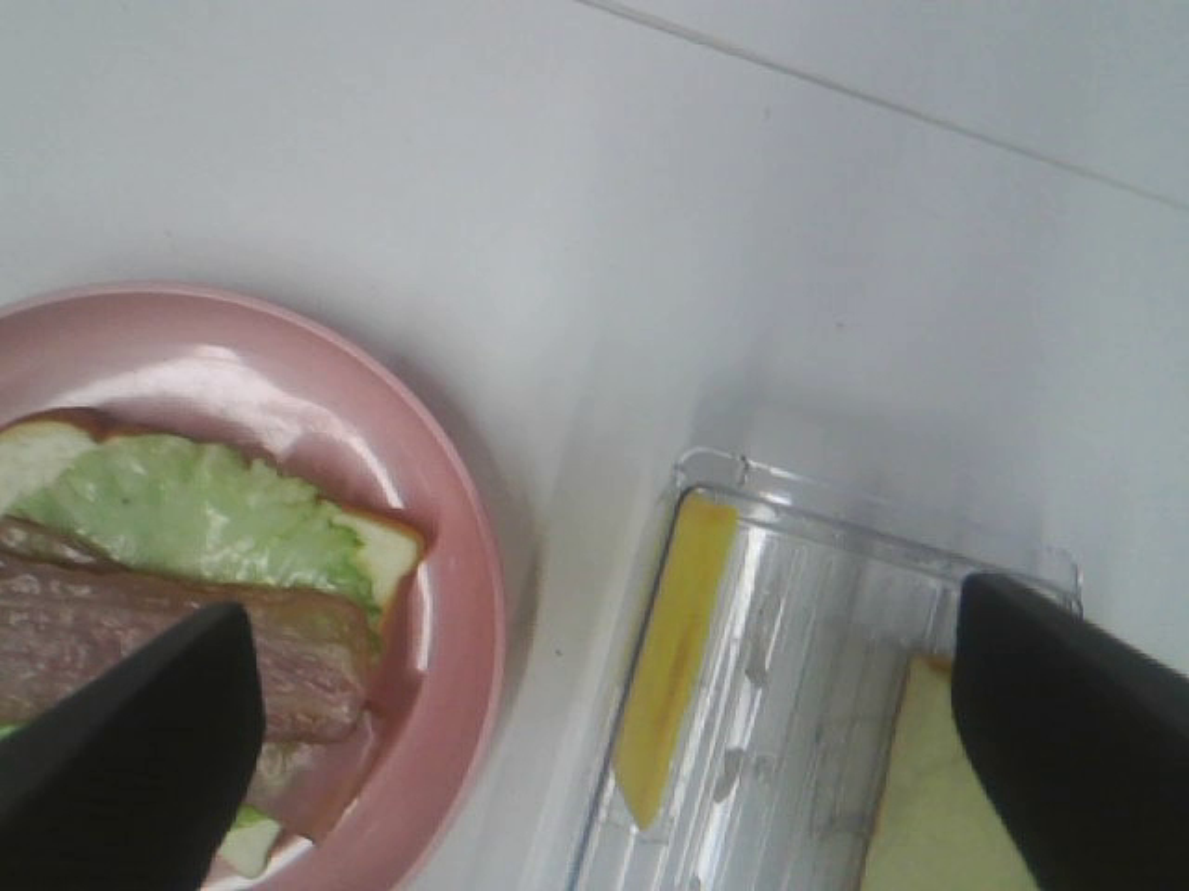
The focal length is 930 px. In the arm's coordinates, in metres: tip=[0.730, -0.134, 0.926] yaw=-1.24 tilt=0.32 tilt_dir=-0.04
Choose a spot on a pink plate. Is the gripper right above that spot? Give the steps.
Pink plate: at (209, 362)
Where the gripper would land: (508, 467)
Gap right in the picture ≈ -0.094 m
Gap up in the picture ≈ 0.034 m
Picture right, in the arm's axes = (cos(yaw), sin(yaw)) = (cos(-1.24), sin(-1.24)) = (0.325, -0.946)
Picture up, in the arm's axes = (-sin(yaw), cos(yaw)) = (0.946, 0.325)
Move = gap right · picture right + gap up · picture up = -0.094 · (0.325, -0.946) + 0.034 · (0.946, 0.325) = (0.002, 0.100) m
Goal = tip + move = (0.730, -0.134) + (0.002, 0.100) = (0.732, -0.034) m
Distance to move = √(0.002² + 0.100²) = 0.100 m
Lined up (within 0.02 m)? 0.100 ≥ 0.02, so no
